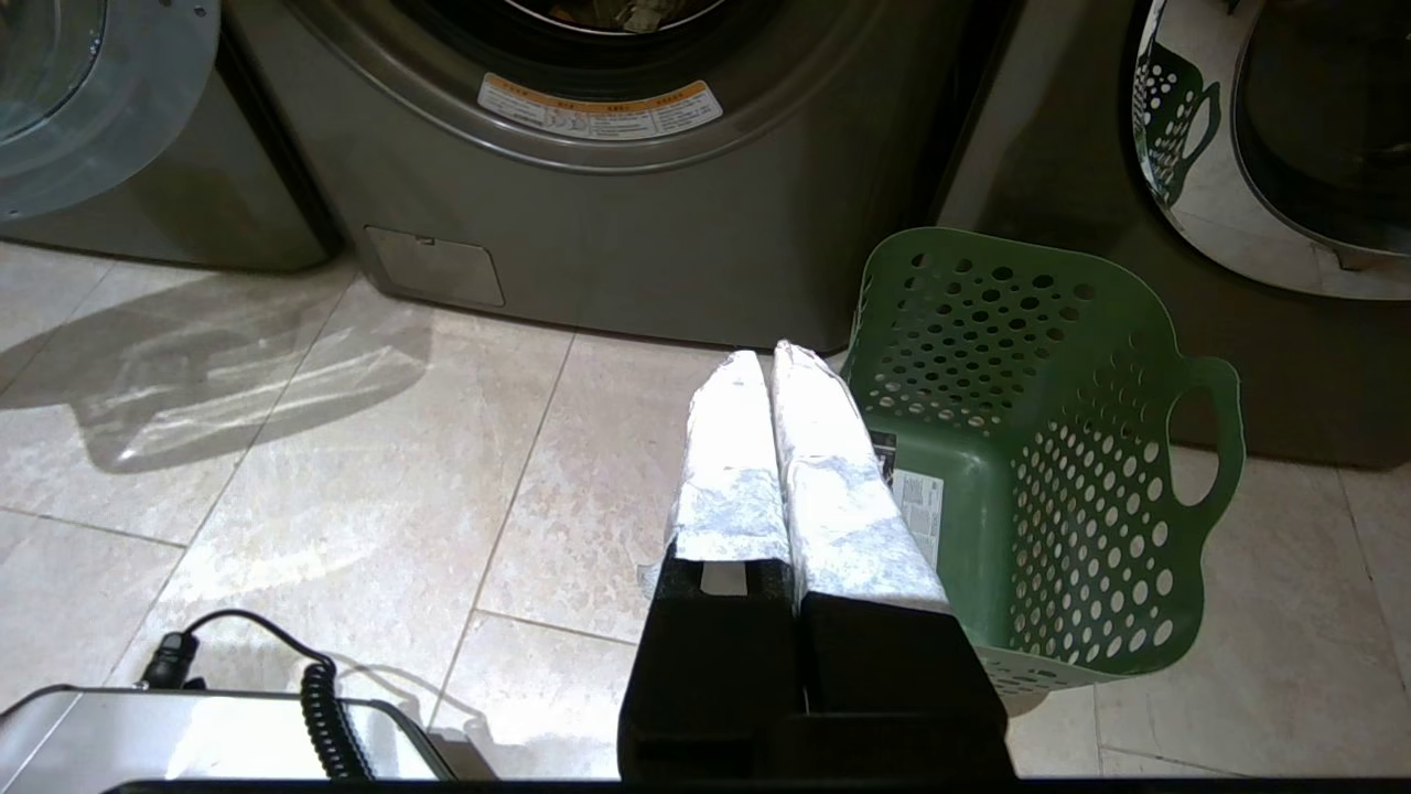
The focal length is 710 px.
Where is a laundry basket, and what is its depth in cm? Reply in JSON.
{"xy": [1025, 442], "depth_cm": 83.8}
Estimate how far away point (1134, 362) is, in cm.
65.6
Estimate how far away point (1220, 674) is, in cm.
77.1
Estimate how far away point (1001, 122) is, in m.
0.625
